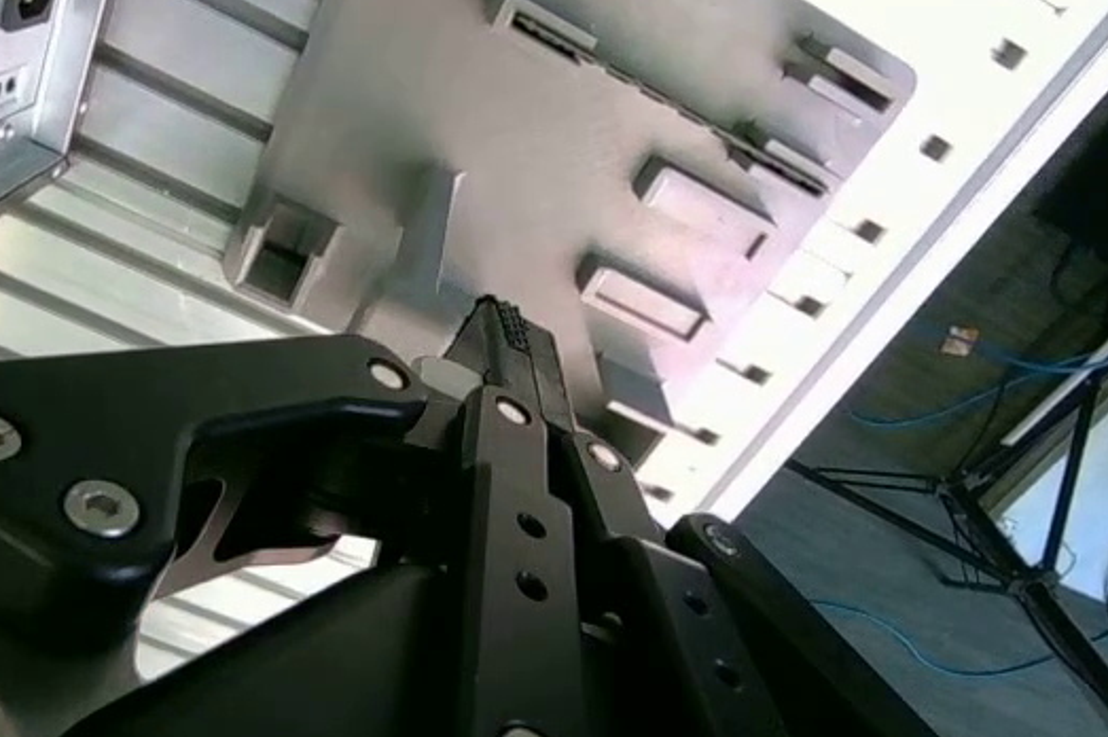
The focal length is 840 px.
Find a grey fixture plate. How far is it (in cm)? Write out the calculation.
Pixel: (418, 79)
Endpoints: (309, 46), (800, 241)
Size in pixels = √((800 - 309)² + (241 - 46)²) = 528 px
Actual size ≈ 21.6 cm
Depth = focal length × actual size / size in pixels = 840 × 21.6 / 528 = 34.4 cm
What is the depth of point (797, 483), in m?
1.427
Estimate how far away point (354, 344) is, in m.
0.122
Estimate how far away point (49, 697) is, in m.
0.072
